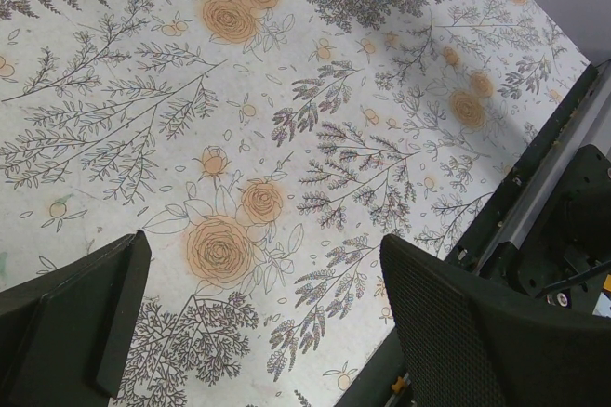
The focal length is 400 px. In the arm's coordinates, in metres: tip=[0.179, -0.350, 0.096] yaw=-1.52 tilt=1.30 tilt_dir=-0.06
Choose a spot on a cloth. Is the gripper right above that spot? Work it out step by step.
Cloth: at (272, 111)
Going straight down, the gripper lands at: (208, 278)
Gap right in the picture ≈ 0.038 m
Gap up in the picture ≈ 0.116 m
Picture right, in the arm's axes = (cos(yaw), sin(yaw)) = (cos(-1.52), sin(-1.52)) = (0.051, -0.999)
Picture up, in the arm's axes = (-sin(yaw), cos(yaw)) = (0.999, 0.051)
Move = gap right × picture right + gap up × picture up = 0.038 × (0.051, -0.999) + 0.116 × (0.999, 0.051) = (0.118, -0.032) m
New position = tip + move = (0.179, -0.350) + (0.118, -0.032) = (0.297, -0.382) m
Length of the move = √(0.118² + (-0.032)²) = 0.122 m
Lined up (within 0.02 m)? 0.122 ≥ 0.02, so no
